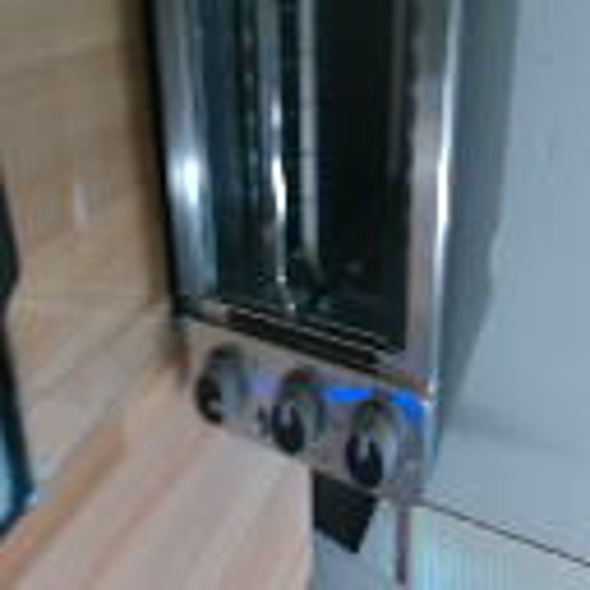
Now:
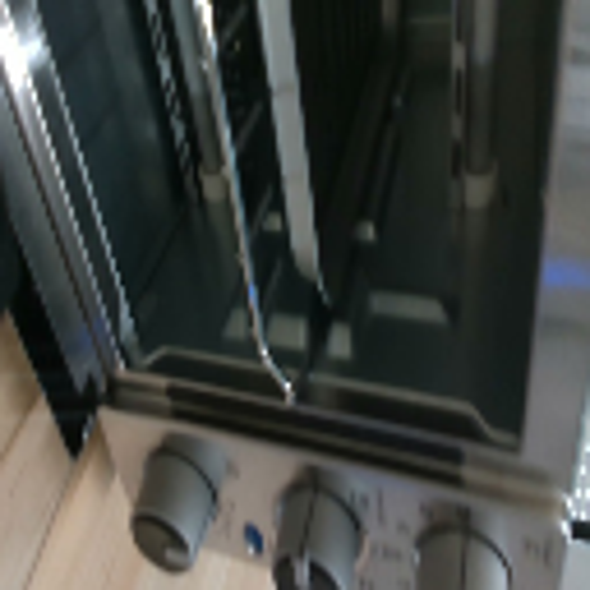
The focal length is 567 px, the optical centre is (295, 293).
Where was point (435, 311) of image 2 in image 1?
[374, 301]
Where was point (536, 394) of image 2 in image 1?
[406, 319]
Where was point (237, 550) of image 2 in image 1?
[243, 430]
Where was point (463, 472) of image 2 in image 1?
[371, 370]
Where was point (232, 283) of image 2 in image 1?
[264, 274]
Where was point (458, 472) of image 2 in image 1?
[368, 370]
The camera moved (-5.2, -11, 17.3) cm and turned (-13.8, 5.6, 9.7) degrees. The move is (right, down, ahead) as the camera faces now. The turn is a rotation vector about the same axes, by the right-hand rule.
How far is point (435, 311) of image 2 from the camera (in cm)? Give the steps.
Same point in image 1: (374, 301)
Lens distortion: small
Without the rotation = (374, 301) rotated by (13.8, -5.6, -9.7) degrees = (308, 154)
Parallax in y = 154 - 311 = -157 px
Pixels from centre = 154 - 293 = -139 px
Depth = (focal length * move down - pixels from centre * move ahead) / parallax = (567 * (-11) - (-139) * 17.3) / (-157) = (-6237 - (-2404.7)) / (-157) = -3832.3 / (-157) = 24.4 cm
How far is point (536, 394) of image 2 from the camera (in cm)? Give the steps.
Same point in image 1: (406, 319)
Lens distortion: small, but non-square pixels can throw off triangulation
Depth: about 19.3 cm
